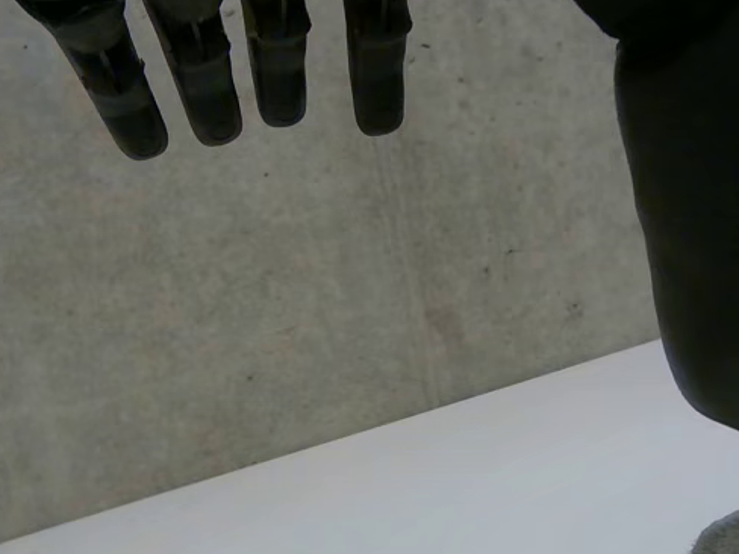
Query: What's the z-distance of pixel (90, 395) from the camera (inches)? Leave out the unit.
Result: 25.2
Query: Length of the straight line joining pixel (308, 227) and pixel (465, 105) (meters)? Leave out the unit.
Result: 0.239
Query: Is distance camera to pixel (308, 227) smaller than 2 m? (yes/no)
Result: Yes.
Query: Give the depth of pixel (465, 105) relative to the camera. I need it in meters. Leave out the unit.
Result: 0.716
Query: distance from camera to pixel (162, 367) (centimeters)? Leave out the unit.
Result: 65.5
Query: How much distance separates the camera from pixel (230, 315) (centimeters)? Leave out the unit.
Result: 66.8
